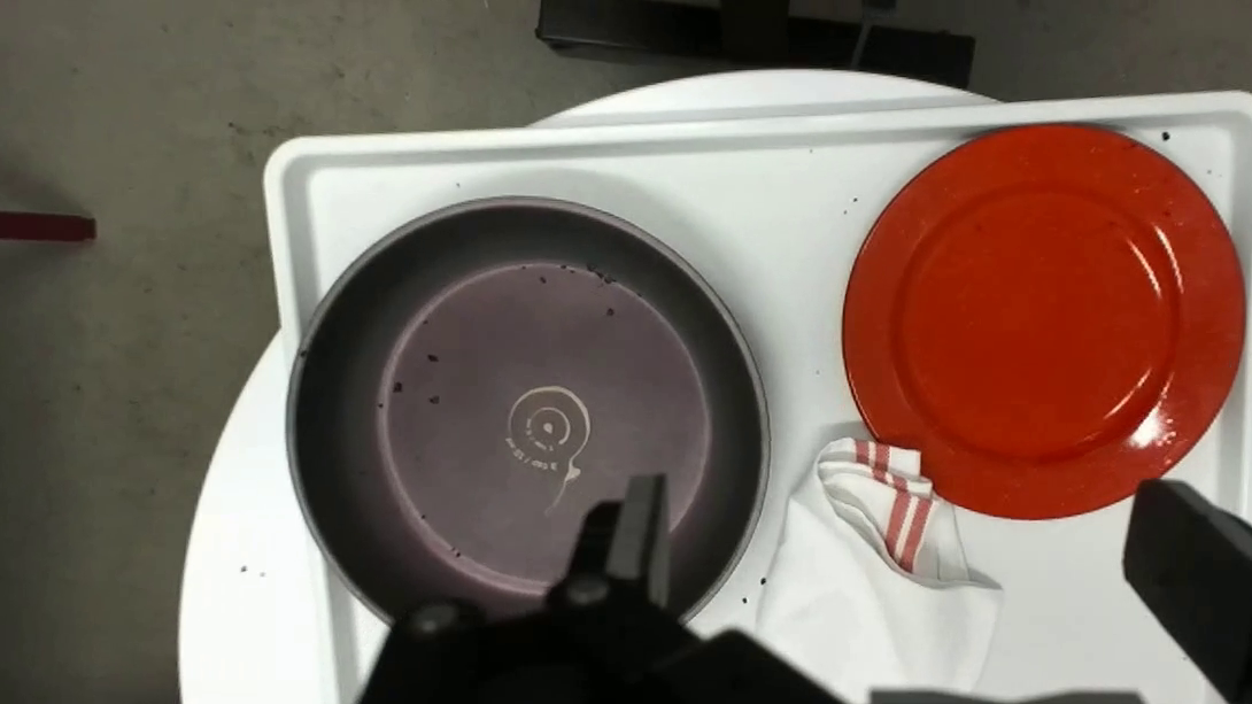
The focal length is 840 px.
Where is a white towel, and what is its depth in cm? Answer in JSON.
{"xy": [885, 627], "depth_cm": 60.8}
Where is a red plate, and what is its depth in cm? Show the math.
Position in the image: (1045, 322)
Opposite edges: (901, 189), (1190, 449)
Apparent size = sqrt((1190 - 901)^2 + (449 - 189)^2) = 389 px
Physical size: about 26.0 cm
Distance = focal length * physical size / apparent size = 840 * 26.0 / 389 = 56.1 cm
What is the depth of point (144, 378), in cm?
140.1
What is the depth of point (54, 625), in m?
1.478
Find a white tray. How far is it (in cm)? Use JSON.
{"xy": [791, 128], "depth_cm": 54.5}
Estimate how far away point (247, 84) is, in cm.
130.6
